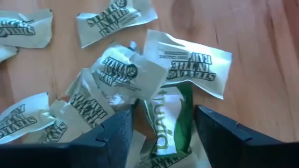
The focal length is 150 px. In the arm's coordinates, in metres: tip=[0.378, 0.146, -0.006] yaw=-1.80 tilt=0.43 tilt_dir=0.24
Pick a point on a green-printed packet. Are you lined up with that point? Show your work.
Green-printed packet: at (169, 122)
Where the gripper would land: (166, 110)
Offset right in the image ≈ 0.003 m
Offset up in the image ≈ -0.008 m
Image right, in the arm's axes = (cos(yaw), sin(yaw)) = (cos(-1.80), sin(-1.80)) = (-0.227, -0.974)
Image up, in the arm's axes = (-sin(yaw), cos(yaw)) = (0.974, -0.227)
Move = offset right × image right + offset up × image up = 0.003 × (-0.227, -0.974) + (-0.008) × (0.974, -0.227) = (-0.008, -0.001) m
New position = tip + move = (0.378, 0.146) + (-0.008, -0.001) = (0.370, 0.145) m
Length of the move = √((-0.008)² + (-0.001)²) = 0.008 m
Lined up (within 0.02 m)? 0.008 < 0.02, so yes
